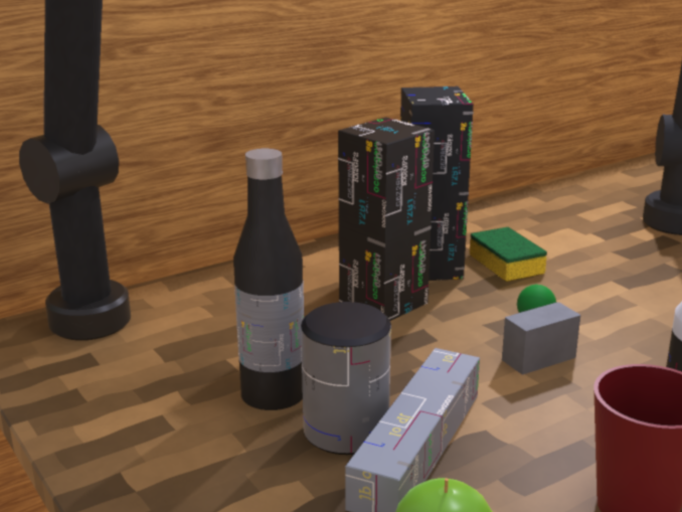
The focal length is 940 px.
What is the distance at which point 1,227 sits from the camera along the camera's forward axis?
1036 mm

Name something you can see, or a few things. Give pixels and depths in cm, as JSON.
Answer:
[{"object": "box", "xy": [385, 214], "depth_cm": 94.6}, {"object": "cup", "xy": [644, 452], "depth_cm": 65.6}, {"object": "block", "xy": [540, 337], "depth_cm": 89.5}]

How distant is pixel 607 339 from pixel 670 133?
1.155ft

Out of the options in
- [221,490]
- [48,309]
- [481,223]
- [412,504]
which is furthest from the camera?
[481,223]

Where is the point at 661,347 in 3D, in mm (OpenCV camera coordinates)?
(324, 93, 948)

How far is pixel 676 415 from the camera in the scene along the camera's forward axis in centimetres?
71.4

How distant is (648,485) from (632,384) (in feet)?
0.273

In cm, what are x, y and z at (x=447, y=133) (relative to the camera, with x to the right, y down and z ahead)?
(11.5, -13.3, 102.5)

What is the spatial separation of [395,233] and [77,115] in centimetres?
33.0

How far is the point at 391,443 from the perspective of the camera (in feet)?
2.387

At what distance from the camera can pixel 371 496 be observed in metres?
0.703

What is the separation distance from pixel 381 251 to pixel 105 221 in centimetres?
34.5

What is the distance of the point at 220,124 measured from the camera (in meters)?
1.141

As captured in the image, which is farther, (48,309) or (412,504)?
(48,309)

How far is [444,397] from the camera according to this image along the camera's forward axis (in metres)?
0.786

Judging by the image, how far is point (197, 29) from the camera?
1.084 meters

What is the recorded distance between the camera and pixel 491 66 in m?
1.349
